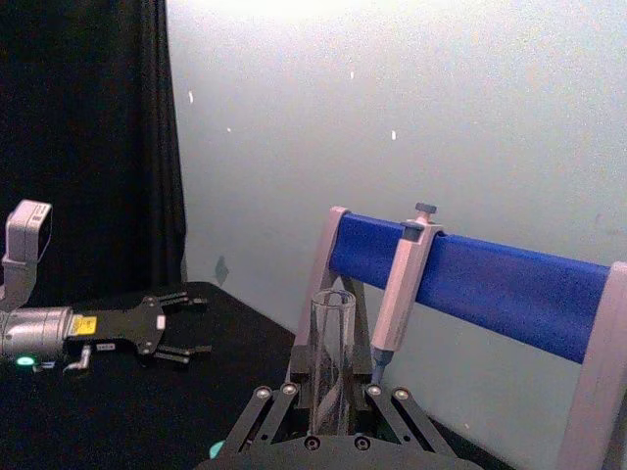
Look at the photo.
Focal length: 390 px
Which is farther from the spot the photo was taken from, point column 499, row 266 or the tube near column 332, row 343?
Point column 499, row 266
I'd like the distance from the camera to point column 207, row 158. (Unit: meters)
0.912 m
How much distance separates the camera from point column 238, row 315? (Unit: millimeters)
793 mm
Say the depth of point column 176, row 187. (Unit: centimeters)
103.5 cm
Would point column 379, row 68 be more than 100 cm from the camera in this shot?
Nope
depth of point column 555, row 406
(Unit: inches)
15.5 in
